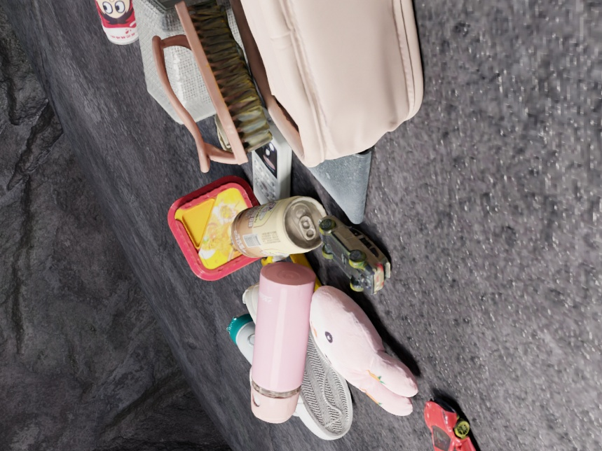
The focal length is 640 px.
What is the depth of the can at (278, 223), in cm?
69.2
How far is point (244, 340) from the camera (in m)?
1.042
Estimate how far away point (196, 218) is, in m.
0.811
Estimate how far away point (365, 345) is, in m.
0.672
